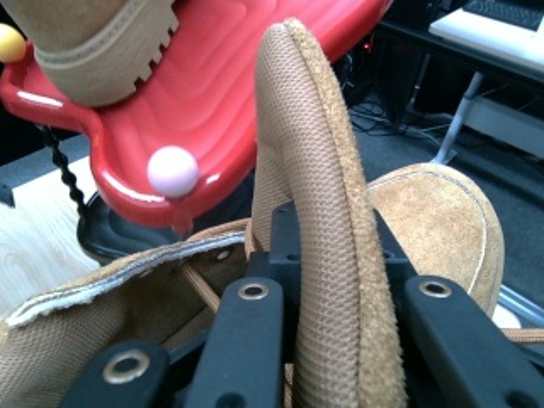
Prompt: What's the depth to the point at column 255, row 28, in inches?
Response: roughly 11.8 inches

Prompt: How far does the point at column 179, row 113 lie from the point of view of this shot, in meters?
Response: roughly 0.286 meters

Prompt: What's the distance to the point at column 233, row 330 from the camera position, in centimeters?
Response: roughly 6.2 centimeters

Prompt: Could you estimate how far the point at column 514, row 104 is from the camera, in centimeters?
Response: roughly 152.1 centimeters

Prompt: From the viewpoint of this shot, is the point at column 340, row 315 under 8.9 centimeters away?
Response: yes

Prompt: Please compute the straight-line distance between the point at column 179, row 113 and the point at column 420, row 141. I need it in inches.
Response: roughly 75.9 inches

